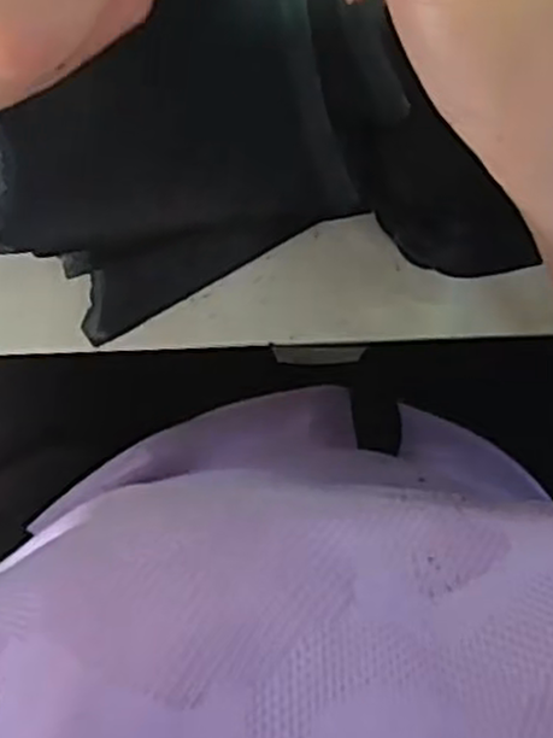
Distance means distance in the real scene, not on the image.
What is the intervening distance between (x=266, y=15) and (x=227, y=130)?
1.50 inches

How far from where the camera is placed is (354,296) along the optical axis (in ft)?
1.16

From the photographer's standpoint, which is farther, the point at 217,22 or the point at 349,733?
the point at 217,22

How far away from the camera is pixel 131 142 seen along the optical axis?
0.910 feet

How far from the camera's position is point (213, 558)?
216 mm

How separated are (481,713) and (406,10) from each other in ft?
0.48

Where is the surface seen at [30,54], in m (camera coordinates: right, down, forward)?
(-0.045, -0.058, 0.160)

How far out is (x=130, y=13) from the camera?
0.676 feet

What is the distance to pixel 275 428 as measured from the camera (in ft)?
1.46

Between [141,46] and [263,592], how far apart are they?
0.535 ft

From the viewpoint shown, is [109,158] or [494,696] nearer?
[494,696]

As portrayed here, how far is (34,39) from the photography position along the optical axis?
0.519ft

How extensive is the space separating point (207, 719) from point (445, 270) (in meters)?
0.20

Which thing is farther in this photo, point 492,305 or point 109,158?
point 492,305

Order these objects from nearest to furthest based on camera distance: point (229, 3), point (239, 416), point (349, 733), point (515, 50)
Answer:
1. point (515, 50)
2. point (349, 733)
3. point (229, 3)
4. point (239, 416)

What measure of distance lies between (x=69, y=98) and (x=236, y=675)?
0.17m

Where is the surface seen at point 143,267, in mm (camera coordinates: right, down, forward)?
(-51, -41, 346)

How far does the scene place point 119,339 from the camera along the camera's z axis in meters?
0.35

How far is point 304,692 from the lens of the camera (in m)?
0.20

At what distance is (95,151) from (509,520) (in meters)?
0.17

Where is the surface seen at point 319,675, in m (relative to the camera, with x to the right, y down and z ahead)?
(0.010, 0.065, 0.201)

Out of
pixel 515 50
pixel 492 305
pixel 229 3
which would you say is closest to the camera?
pixel 515 50

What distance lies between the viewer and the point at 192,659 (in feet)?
0.65
